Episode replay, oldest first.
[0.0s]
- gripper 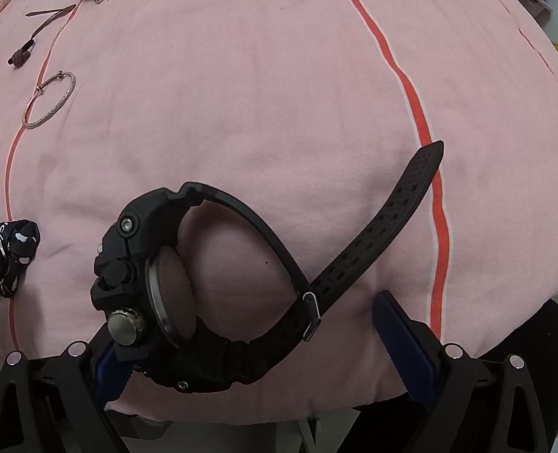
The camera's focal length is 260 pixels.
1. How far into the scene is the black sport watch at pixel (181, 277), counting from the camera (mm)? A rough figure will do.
Roughly 83 mm from the viewpoint.
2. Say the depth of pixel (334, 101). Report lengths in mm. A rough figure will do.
Approximately 105 mm.
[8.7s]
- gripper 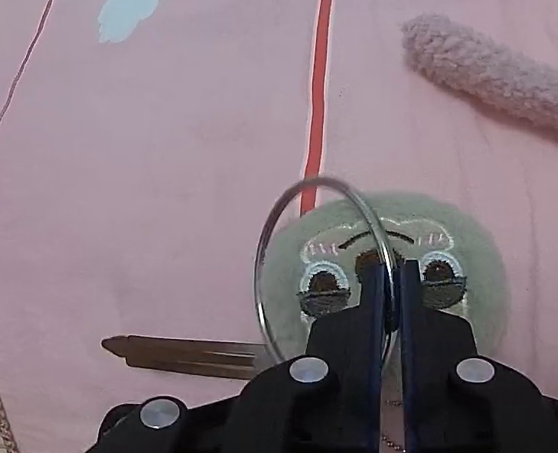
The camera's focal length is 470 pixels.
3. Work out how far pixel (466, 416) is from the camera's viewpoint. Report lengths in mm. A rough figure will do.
Somewhere near 71 mm.
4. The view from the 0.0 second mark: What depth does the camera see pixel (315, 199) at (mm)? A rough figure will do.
It's 98 mm away.
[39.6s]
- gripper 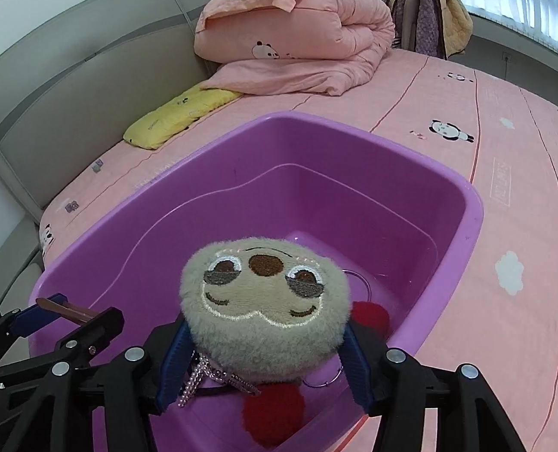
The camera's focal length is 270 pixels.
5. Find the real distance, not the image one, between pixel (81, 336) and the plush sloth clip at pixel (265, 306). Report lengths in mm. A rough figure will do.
Looks like 106 mm.
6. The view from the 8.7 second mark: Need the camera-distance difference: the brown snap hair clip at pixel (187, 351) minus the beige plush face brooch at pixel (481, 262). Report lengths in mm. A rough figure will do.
That's about 58 mm.
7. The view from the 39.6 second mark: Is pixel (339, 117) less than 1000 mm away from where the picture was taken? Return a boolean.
true
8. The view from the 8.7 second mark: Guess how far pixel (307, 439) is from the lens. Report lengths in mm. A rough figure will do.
73 mm from the camera.
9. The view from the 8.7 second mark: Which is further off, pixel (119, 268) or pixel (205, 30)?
The farther one is pixel (205, 30).
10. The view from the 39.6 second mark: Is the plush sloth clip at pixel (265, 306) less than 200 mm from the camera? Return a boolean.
true
